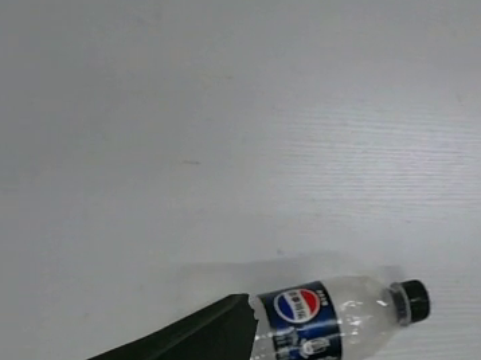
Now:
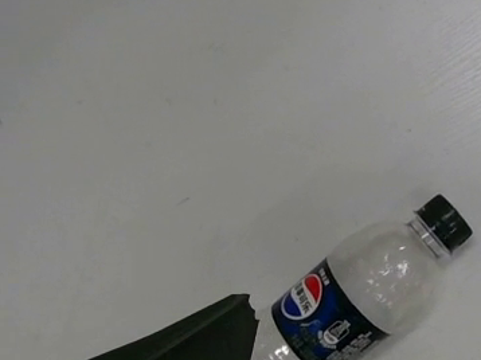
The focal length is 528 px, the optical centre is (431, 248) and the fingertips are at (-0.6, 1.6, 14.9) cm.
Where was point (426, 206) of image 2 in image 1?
[409, 282]
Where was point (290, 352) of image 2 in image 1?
[268, 344]
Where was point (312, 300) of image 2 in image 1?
[307, 311]
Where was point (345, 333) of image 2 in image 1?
[321, 350]
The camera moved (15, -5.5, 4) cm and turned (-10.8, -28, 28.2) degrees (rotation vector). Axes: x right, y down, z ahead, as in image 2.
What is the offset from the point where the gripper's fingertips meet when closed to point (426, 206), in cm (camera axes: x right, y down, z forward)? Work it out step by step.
Match in image 1: (409, 282)
Lens distortion: small
Corrected for the turn = (409, 282) rotated by (10.8, 28, -28.2) degrees = (669, 121)
Parallax in x = 669 - 426 = 243 px
Pixels from centre = 669 - 431 = 238 px
Depth = (focal length · move right - pixels from centre · move ahead) / parallax = (528 · 15 - 238 · 4) / 243 = (7920 - 952) / 243 = 6968 / 243 = 28.7 cm
Right of the camera = (x - centre x) · depth / focal length = (426 - 431) · 28.7 / 528 = -0.3 cm
Down from the camera = (y - centre y) · depth / focal length = (206 - 248) · 28.7 / 528 = -2.3 cm
From the fingertips = (right, down, depth) - fingertips = (-0.3, -2.3, 28.7) - (-0.6, 1.6, 14.9) = (0.3, -3.9, 13.8) cm
Between the fingers? no
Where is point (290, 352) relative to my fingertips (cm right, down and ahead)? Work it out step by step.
Match in image 1: (268, 344)
Lens distortion: small
Corrected for the turn = (268, 344) rotated by (10.8, 28, -28.2) degrees = (562, 246)
Parallax in x = 562 - 290 = 272 px
Pixels from centre = 562 - 431 = 131 px
Depth = (focal length · move right - pixels from centre · move ahead) / parallax = (528 · 15 - 131 · 4) / 272 = (7920 - 524) / 272 = 7396 / 272 = 27.2 cm
Right of the camera = (x - centre x) · depth / focal length = (290 - 431) · 27.2 / 528 = -7.3 cm
Down from the camera = (y - centre y) · depth / focal length = (352 - 248) · 27.2 / 528 = 5.4 cm
From the fingertips = (right, down, depth) - fingertips = (-7.3, 5.4, 27.2) - (-0.6, 1.6, 14.9) = (-6.7, 3.8, 12.3) cm
Between the fingers? no
